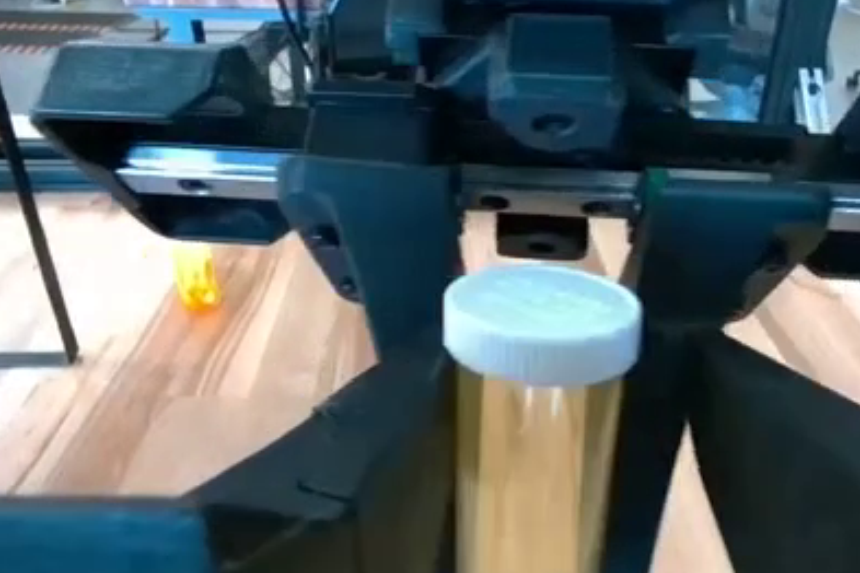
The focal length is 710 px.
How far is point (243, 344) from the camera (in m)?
0.423
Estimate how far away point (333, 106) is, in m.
0.124
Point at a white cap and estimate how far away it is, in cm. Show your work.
Position in the image: (541, 320)
Edges: (445, 325), (640, 325)
Span in pixels = 640 - 445 = 195 px
Physical span ≈ 2.5 cm
Depth = focal length * physical span / span in pixels = 710 * 2.5 / 195 = 9.1 cm
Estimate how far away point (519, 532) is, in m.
0.092
